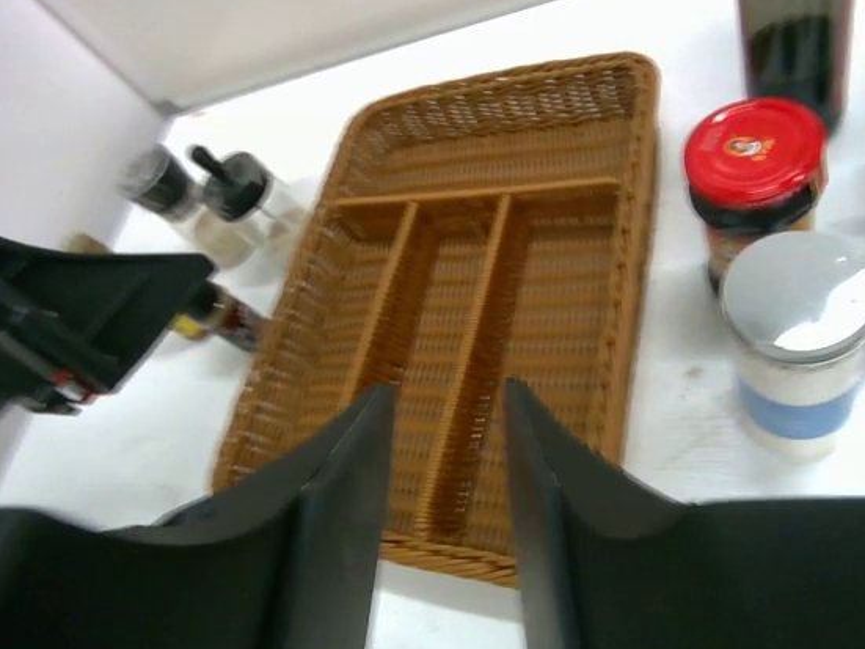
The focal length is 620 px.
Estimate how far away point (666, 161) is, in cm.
49.0
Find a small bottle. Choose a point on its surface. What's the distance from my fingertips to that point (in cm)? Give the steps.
Where the fingertips would meet: pixel (446, 396), depth ~ 14.9 cm
Small bottle: pixel (156, 181), depth ~ 56.1 cm
Ahead = object depth - fingertip depth = 56.1 - 14.9 = 41.2 cm
Right of the fingertips ~ -28.0 cm
Down from the fingertips ~ -14.3 cm
Total distance = sqrt(ahead**2 + right**2 + down**2) = sqrt(41.2**2 + (-28.0)**2 + (-14.3)**2) = 51.8 cm
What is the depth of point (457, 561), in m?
0.346
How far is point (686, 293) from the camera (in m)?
0.430
